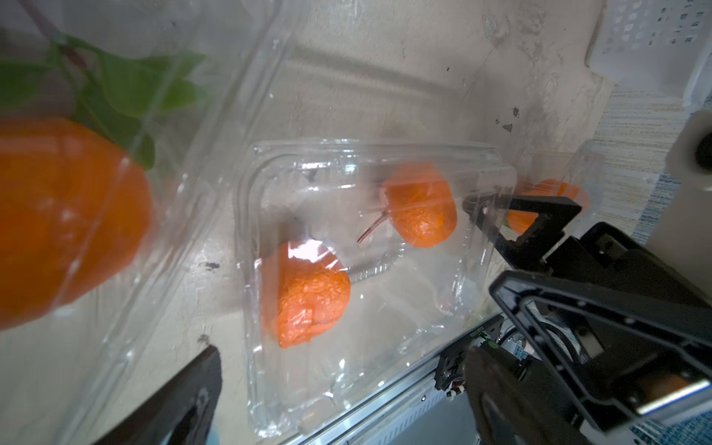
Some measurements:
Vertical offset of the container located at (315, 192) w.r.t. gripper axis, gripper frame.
3.1 centimeters up

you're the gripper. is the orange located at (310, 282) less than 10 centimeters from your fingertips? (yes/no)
yes

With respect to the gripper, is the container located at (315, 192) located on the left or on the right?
left

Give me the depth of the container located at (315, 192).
~15.4 centimeters

